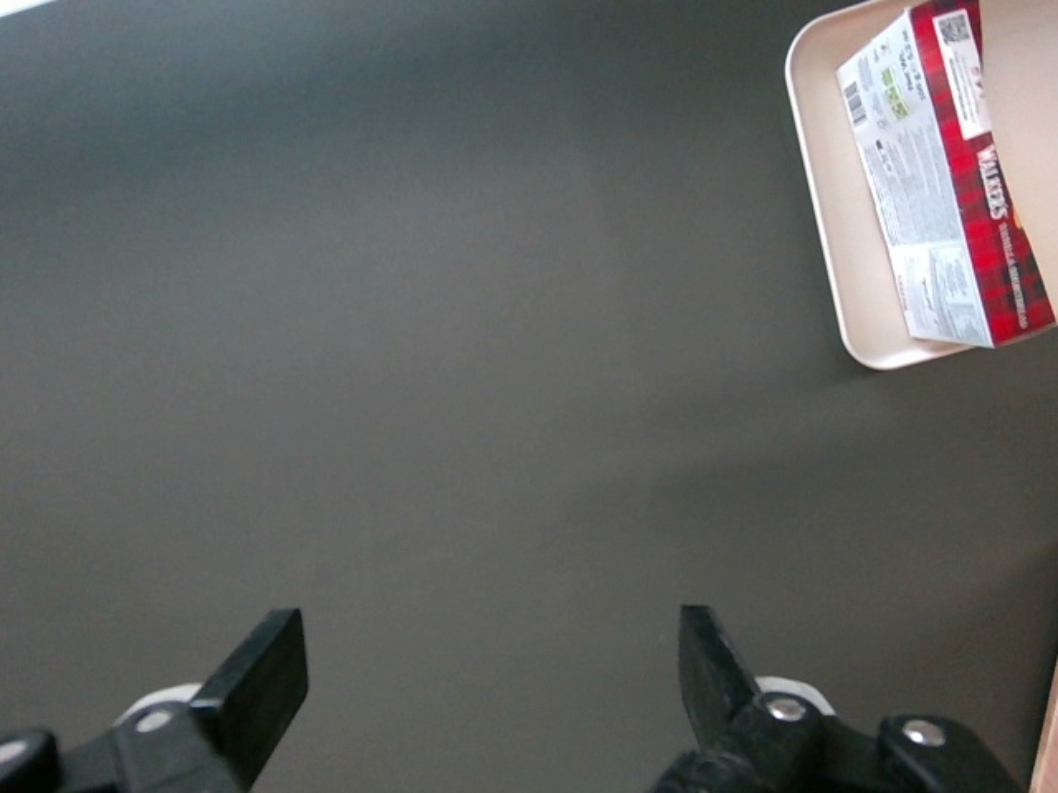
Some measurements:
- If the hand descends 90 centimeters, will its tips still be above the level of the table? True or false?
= False
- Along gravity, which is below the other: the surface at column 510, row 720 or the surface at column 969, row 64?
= surface at column 510, row 720
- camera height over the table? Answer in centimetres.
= 52.0
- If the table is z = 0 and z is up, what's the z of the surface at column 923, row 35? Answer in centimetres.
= 9.4
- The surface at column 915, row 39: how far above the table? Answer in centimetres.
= 9.0
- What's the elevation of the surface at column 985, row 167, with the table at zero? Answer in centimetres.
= 10.2
